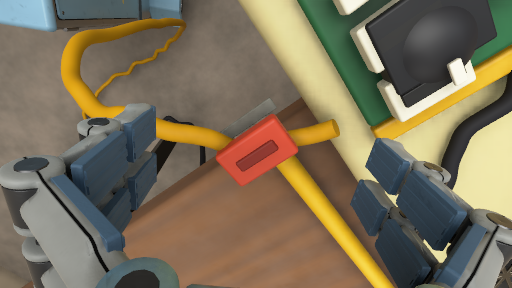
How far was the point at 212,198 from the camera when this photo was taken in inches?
11.57

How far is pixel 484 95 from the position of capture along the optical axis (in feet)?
0.638

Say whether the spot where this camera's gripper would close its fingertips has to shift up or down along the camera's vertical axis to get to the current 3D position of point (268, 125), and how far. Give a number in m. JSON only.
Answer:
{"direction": "up", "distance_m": 0.022}

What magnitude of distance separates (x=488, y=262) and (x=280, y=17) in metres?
0.159

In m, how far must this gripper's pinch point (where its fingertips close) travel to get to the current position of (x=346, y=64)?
0.089

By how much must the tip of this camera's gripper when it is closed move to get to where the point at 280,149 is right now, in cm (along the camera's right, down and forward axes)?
(1.4, -0.5, 3.9)

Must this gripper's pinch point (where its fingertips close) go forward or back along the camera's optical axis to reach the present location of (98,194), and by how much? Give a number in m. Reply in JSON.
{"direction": "back", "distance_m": 0.060}

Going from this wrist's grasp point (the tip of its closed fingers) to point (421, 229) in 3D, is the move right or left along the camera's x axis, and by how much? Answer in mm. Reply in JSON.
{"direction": "right", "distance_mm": 62}

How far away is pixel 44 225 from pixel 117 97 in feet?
3.643

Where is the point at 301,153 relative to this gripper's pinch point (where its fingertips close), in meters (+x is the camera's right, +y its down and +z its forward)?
(0.044, 0.001, 0.122)

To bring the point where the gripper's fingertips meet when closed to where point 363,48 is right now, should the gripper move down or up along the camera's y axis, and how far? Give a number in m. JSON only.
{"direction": "up", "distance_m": 0.066}

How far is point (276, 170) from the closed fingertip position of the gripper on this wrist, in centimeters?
13.3

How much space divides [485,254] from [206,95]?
40.26 inches

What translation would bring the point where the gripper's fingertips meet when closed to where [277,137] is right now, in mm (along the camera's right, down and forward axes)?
(12, -14, 35)

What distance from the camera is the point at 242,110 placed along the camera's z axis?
1063 mm

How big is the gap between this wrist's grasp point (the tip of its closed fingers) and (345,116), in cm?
8.9

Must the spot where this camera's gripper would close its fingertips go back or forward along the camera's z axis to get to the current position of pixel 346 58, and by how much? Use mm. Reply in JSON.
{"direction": "forward", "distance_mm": 24}

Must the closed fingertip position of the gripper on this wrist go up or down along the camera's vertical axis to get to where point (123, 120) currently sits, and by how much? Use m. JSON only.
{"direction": "up", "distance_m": 0.019}

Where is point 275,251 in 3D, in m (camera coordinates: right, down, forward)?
(0.025, 0.139, 0.333)

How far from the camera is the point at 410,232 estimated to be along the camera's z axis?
0.384ft
